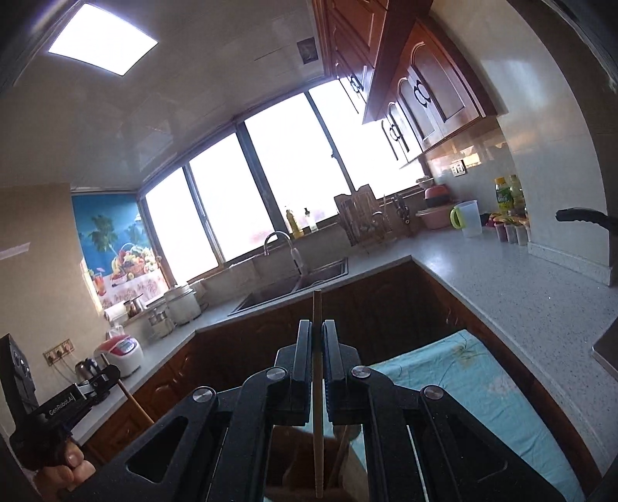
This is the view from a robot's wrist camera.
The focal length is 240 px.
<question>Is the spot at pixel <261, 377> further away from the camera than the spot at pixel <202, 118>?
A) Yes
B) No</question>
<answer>B</answer>
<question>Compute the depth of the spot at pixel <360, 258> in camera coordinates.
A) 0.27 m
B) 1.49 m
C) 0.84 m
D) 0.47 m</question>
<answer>B</answer>
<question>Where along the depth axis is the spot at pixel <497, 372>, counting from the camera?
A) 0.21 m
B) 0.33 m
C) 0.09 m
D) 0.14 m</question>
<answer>B</answer>
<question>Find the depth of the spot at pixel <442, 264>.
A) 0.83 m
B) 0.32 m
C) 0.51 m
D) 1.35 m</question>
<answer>A</answer>
